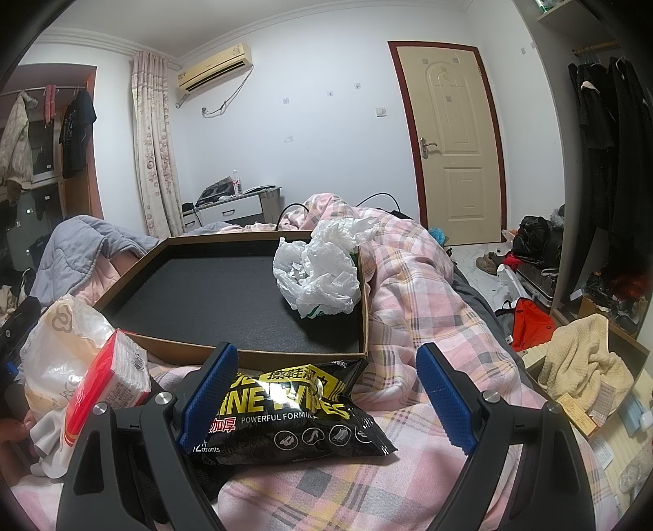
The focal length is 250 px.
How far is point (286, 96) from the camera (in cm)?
164.4
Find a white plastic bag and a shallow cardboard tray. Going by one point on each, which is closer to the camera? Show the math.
White plastic bag: pixel (316, 277), depth ~ 20.4 cm
Shallow cardboard tray: pixel (196, 290), depth ~ 25.8 cm
Depths: 20.4 < 25.8
Closer: white plastic bag
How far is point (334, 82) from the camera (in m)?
1.554
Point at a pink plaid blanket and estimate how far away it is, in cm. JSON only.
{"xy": [398, 491], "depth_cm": 7.8}
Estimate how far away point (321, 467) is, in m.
0.095
